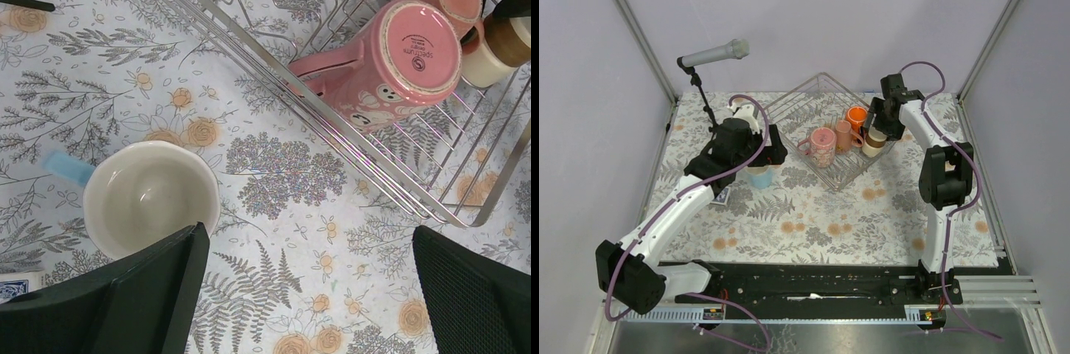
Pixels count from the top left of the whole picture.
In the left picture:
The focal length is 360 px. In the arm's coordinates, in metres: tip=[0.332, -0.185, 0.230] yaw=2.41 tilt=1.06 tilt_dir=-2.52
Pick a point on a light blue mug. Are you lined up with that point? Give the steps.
Light blue mug: pixel (151, 197)
Spot straight below the gripper: (234, 233)
Error right in the picture ≈ -0.075 m
Error up in the picture ≈ 0.030 m
Picture right, in the arm's axes = (cos(yaw), sin(yaw)) = (cos(2.41), sin(2.41)) = (-0.744, 0.668)
Picture up, in the arm's axes = (-sin(yaw), cos(yaw)) = (-0.668, -0.744)
Move = error right * picture right + error up * picture up = -0.075 * (-0.744, 0.668) + 0.030 * (-0.668, -0.744) = (0.036, -0.072) m
New position = tip + move = (0.332, -0.185) + (0.036, -0.072) = (0.368, -0.257) m
Length of the move = sqrt(0.036^2 + (-0.072)^2) = 0.080 m
Lined up (within 0.02 m)? 0.080 >= 0.02, so no
